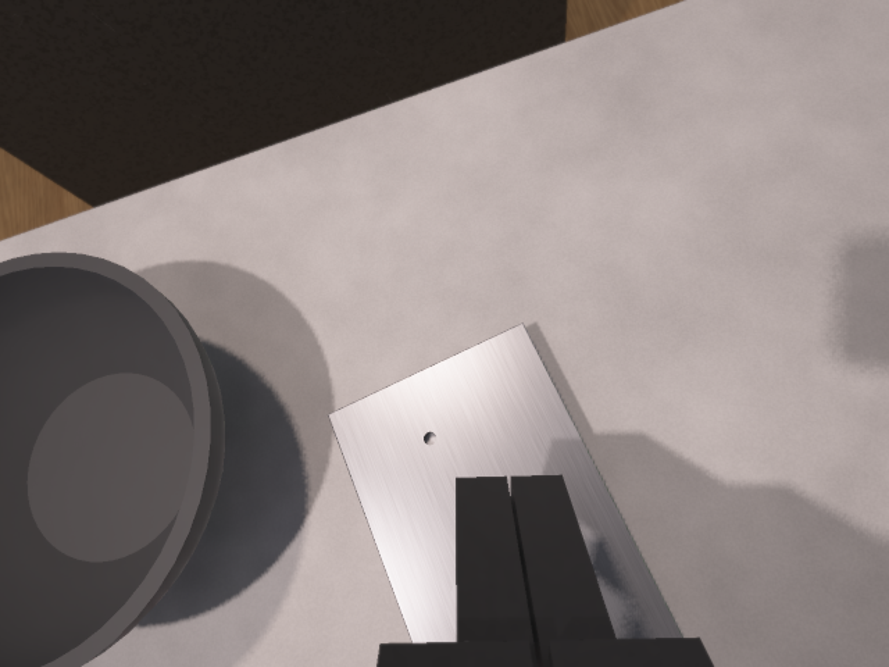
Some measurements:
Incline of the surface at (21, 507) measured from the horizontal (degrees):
45
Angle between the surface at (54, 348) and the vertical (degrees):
38
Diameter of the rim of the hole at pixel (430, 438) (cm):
0.4
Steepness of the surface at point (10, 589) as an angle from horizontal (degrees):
52
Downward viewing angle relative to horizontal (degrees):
72
